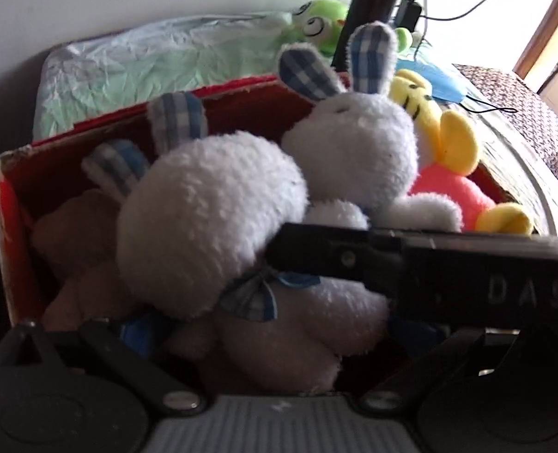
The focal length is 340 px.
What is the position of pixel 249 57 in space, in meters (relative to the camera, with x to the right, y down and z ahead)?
(-0.045, -0.249, 0.466)

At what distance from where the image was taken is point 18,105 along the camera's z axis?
465mm

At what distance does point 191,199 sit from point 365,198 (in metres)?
0.08

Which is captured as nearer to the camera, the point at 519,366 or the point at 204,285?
the point at 519,366

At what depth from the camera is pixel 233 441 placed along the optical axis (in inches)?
1.96

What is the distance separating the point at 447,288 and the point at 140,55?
1.637 ft

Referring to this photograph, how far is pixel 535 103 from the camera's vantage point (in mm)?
1037

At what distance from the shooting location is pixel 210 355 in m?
0.14

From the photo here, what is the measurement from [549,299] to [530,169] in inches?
22.45

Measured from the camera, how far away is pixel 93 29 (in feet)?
1.45

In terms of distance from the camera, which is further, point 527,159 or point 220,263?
point 527,159

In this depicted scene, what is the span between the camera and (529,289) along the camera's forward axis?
0.206 ft

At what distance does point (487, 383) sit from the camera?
2.36 inches

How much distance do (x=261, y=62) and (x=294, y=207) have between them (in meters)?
0.41

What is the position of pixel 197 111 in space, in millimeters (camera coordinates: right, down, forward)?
(-42, -60, 169)

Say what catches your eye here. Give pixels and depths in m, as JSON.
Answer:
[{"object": "red box", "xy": [15, 233], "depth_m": 0.136}, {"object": "bed", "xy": [163, 62], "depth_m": 0.422}, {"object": "brown plush", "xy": [84, 251], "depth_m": 0.160}]

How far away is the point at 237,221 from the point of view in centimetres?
10.9

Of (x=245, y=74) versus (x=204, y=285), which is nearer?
(x=204, y=285)
